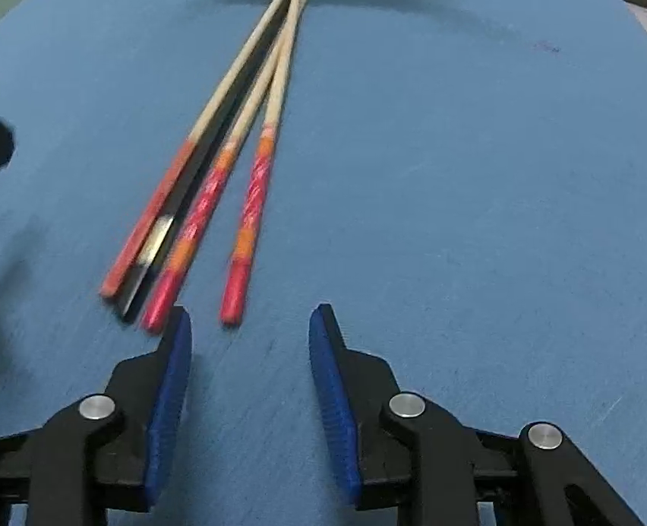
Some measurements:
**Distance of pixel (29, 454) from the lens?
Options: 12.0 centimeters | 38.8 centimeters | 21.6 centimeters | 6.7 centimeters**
6.7 centimeters

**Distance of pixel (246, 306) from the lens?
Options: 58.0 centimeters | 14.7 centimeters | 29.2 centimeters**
14.7 centimeters

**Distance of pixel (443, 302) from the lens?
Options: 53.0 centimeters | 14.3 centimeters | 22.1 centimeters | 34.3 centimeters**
14.3 centimeters

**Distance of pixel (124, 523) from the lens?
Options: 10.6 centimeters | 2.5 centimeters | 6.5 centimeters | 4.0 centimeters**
10.6 centimeters

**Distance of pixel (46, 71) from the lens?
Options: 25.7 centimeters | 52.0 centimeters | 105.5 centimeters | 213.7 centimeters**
25.7 centimeters

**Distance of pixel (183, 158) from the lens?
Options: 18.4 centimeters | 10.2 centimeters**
18.4 centimeters

